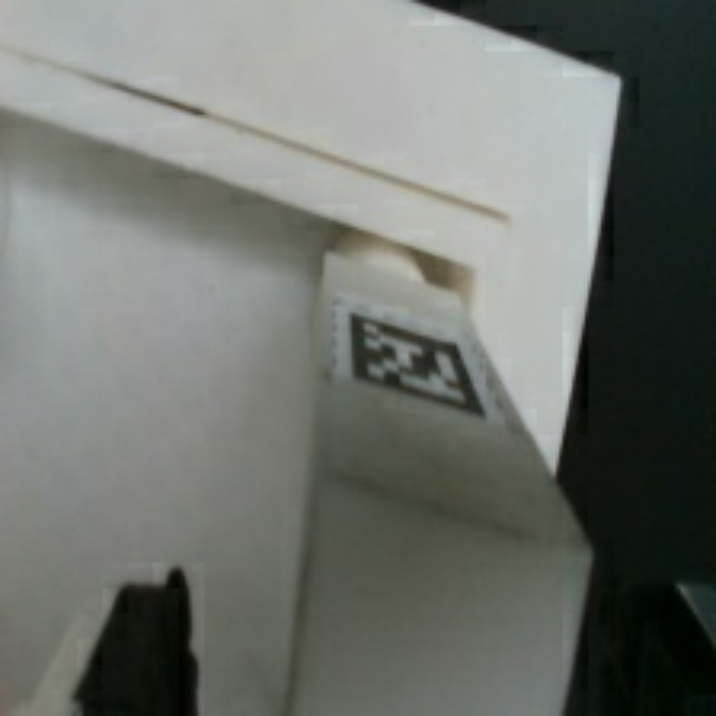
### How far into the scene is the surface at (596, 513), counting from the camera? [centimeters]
Approx. 15.8 centimeters

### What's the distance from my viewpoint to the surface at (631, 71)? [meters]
Approx. 0.135 meters

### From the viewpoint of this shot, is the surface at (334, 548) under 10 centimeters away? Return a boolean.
True

